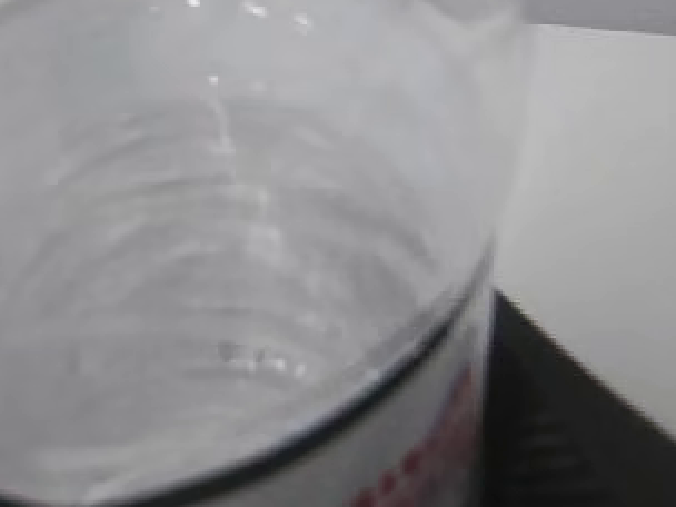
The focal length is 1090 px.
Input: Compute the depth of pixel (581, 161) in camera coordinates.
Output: 12.5 inches, roughly.
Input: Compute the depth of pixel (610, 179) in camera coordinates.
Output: 12.3 inches, roughly.
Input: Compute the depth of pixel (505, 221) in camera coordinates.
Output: 12.0 inches, roughly.
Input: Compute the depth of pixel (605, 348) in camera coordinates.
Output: 10.6 inches, roughly.
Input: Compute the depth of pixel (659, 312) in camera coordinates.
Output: 10.8 inches, roughly.
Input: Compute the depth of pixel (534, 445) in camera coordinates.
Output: 3.6 inches, roughly.
